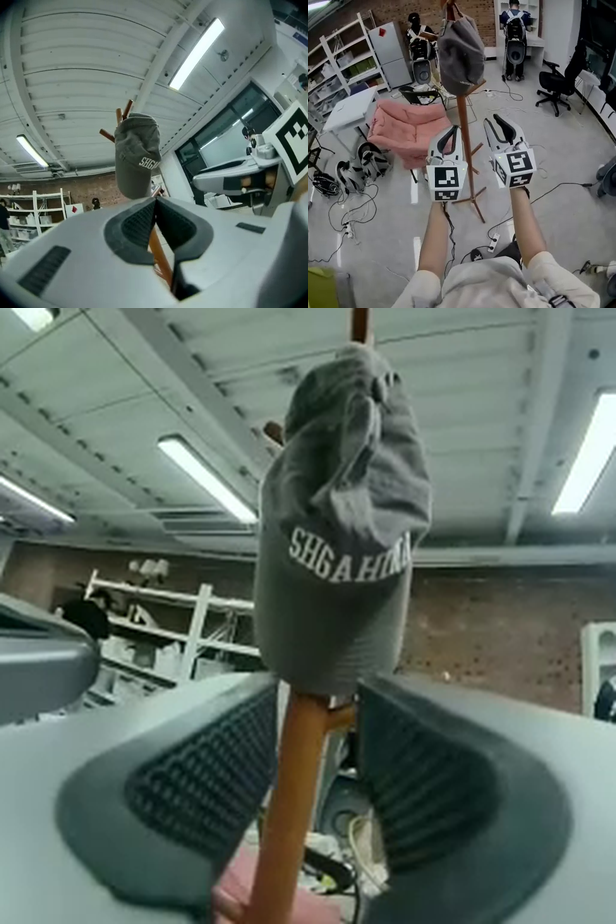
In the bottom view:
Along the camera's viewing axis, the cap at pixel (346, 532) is 0.2 m out.
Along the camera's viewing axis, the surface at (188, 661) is 3.2 m out.
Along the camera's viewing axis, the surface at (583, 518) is 2.4 m out.
